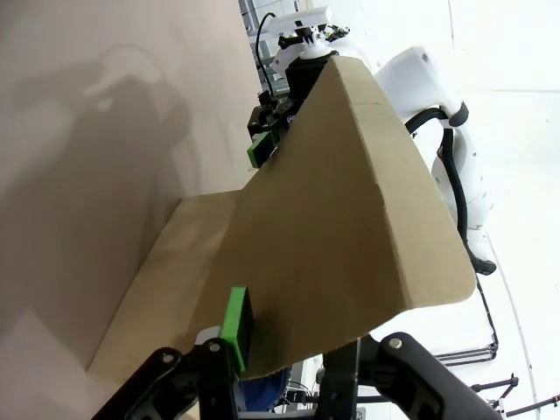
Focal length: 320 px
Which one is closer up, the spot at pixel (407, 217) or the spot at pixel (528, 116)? spot at pixel (407, 217)
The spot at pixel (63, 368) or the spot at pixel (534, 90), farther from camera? spot at pixel (534, 90)
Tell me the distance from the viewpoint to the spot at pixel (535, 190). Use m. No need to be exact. 3.1
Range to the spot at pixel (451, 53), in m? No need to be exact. 3.1
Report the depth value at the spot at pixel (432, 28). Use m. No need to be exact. 3.0
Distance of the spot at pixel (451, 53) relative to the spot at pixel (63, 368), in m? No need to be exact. 4.2
